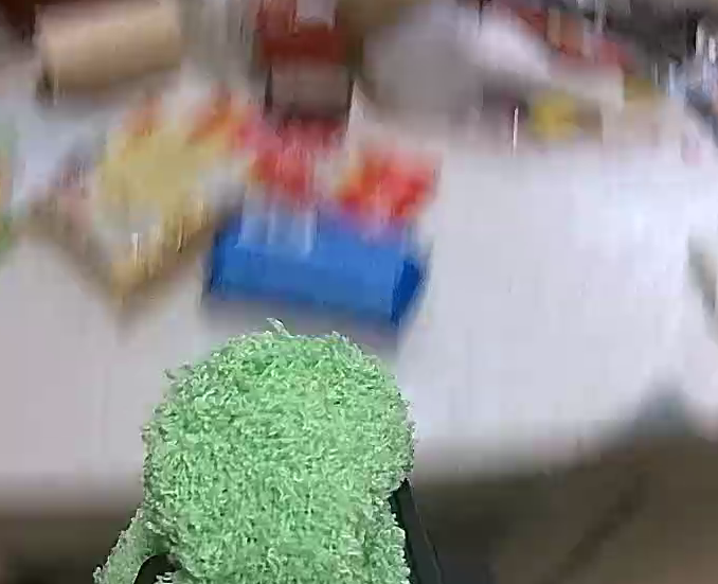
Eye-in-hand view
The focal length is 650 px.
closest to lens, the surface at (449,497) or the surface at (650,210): The surface at (449,497).
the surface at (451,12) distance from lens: 0.342 m.
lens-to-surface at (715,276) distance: 0.281 m.
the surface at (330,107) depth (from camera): 0.351 m.
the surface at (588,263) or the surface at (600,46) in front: The surface at (588,263).
